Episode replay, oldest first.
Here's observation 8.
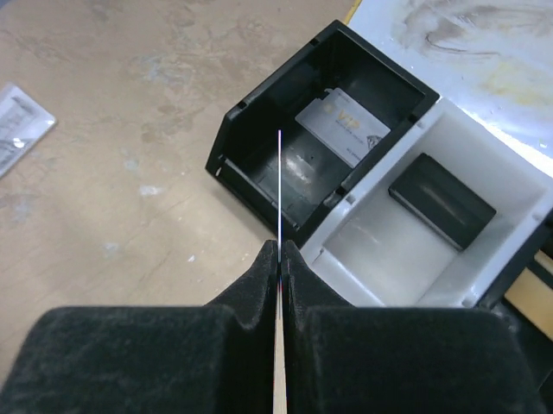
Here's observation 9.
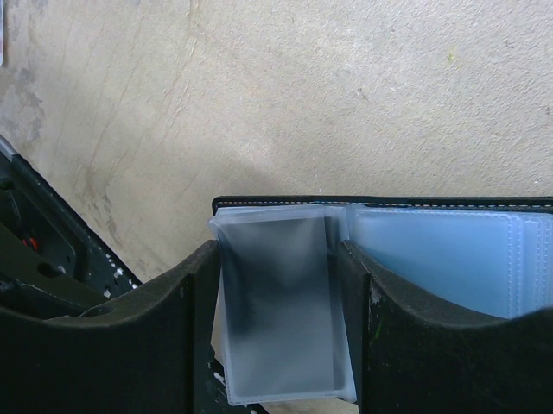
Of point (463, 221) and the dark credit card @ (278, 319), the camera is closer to point (463, 221).
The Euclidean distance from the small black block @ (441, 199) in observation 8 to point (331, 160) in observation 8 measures 0.114 m.
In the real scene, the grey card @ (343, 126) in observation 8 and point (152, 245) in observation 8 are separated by 0.232 m, point to point.
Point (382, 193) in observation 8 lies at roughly 0.341 m from the camera.
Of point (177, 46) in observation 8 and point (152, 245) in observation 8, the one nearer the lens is point (152, 245) in observation 8.
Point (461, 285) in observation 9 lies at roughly 0.125 m from the camera.
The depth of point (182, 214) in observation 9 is 0.208 m.
